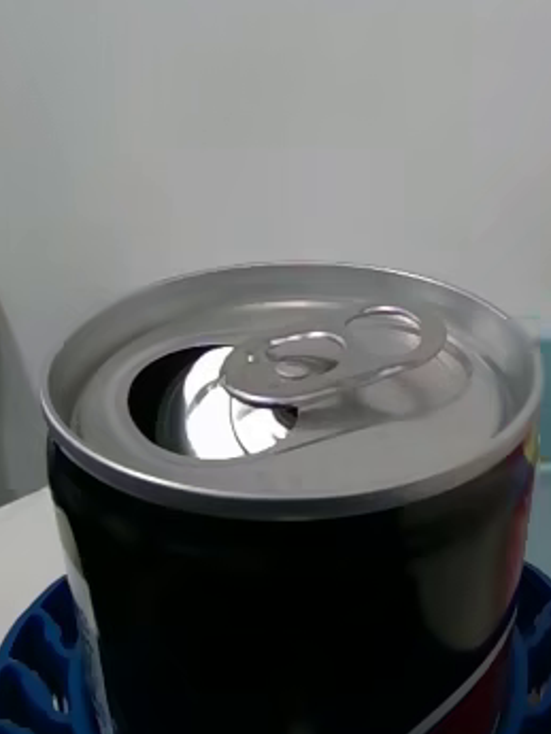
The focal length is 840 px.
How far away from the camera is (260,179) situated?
710 millimetres

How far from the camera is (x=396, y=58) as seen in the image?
1.735 ft

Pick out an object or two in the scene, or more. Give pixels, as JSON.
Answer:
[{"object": "can", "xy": [296, 560]}]

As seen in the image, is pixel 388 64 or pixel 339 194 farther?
pixel 339 194

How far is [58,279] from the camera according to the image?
1.254m

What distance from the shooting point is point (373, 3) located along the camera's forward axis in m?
0.528

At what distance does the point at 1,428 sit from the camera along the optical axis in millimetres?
1932

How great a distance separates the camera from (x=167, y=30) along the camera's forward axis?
29.86 inches

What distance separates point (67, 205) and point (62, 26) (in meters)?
0.250

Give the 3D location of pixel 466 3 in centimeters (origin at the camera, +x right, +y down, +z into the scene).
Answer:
(11.2, -21.2, 46.8)

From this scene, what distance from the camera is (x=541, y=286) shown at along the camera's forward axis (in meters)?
0.493

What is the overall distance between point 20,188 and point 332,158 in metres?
0.787

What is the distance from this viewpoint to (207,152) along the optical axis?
769 millimetres

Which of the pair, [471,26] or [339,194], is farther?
[339,194]

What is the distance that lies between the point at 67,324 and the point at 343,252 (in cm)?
73.9

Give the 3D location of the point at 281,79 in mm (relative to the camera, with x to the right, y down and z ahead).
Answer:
(5, -225, 637)

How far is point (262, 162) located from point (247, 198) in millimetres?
47
